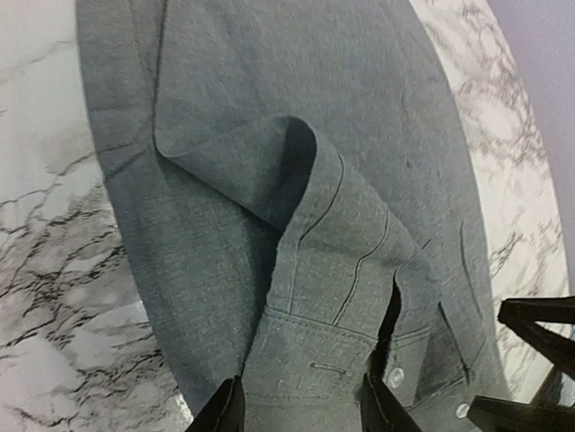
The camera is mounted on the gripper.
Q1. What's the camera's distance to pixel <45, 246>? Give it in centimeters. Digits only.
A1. 11.8

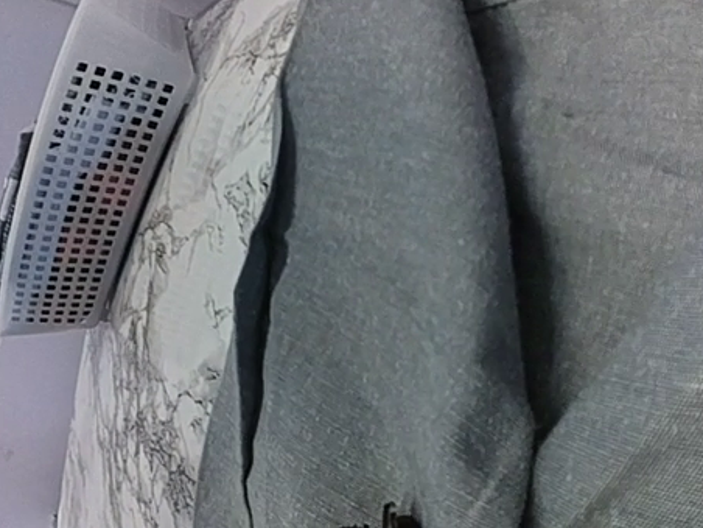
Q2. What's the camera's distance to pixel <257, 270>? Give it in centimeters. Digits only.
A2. 17.5

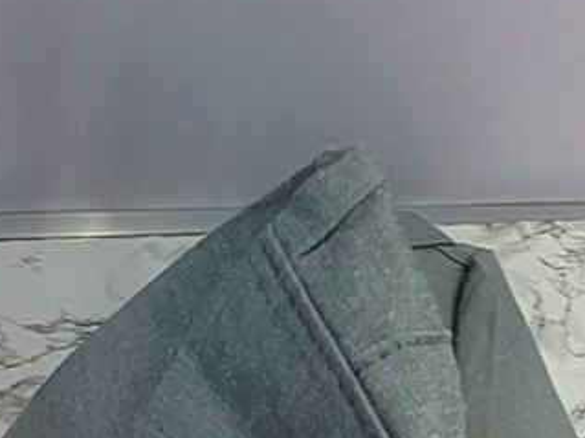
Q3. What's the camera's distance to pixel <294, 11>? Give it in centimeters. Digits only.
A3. 34.6

